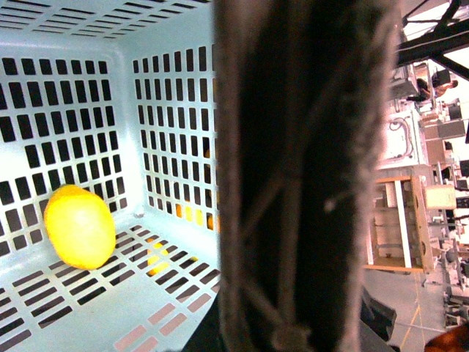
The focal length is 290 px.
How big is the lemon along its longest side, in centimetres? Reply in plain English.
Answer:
In real life, the lemon is about 8.6 centimetres long.
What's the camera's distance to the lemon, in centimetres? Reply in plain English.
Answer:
The lemon is at a depth of 27.5 centimetres.
